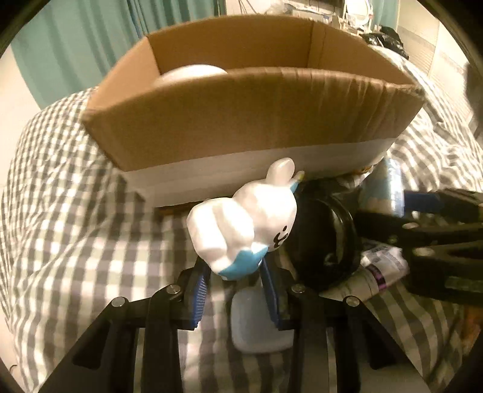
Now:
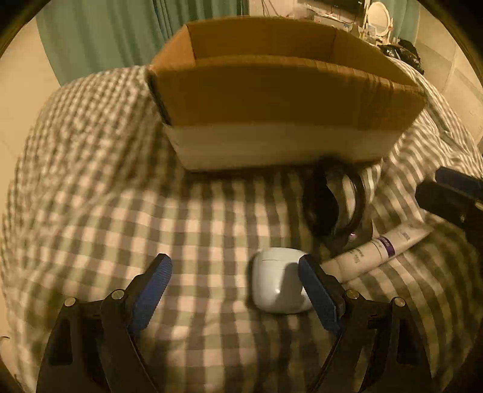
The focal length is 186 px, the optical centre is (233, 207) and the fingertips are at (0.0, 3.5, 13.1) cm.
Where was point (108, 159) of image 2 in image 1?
[80, 199]
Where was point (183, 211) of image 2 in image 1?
[156, 252]
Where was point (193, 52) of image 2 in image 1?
[157, 64]
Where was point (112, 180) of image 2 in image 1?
[85, 223]
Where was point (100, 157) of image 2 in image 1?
[73, 196]
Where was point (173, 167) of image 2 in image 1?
[142, 202]
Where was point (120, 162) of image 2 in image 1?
[91, 202]
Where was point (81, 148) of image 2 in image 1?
[56, 185]
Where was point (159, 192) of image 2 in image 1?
[130, 234]
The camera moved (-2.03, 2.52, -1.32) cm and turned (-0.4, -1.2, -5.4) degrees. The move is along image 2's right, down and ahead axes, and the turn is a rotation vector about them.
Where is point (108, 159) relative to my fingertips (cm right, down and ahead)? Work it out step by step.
Match in image 1: (80, 199)
Lens distortion: too large to triangulate
Depth by eye ≈ 15.5 cm
Right of the camera ≈ -12.9 cm
Down from the camera ≈ -4.9 cm
Offset = (right, down, depth) − fingertips = (-12.9, -4.9, 15.5) − (0.0, 3.5, 13.1) = (-12.9, -8.4, 2.4) cm
Between the fingers? no
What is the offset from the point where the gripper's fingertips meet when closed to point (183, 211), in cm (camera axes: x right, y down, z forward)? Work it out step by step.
Match in image 1: (156, 252)
Lens distortion: too large to triangulate
Depth by eye ≈ 14.0 cm
Right of the camera = (x − centre x) × depth ÷ focal length = (183 − 233) × 14.0 ÷ 186 = -3.8 cm
Down from the camera = (y − centre y) × depth ÷ focal length = (211 − 207) × 14.0 ÷ 186 = 0.3 cm
Offset = (right, down, depth) − fingertips = (-3.8, 0.3, 14.0) − (0.0, 3.5, 13.1) = (-3.8, -3.2, 0.9) cm
Between the fingers? no
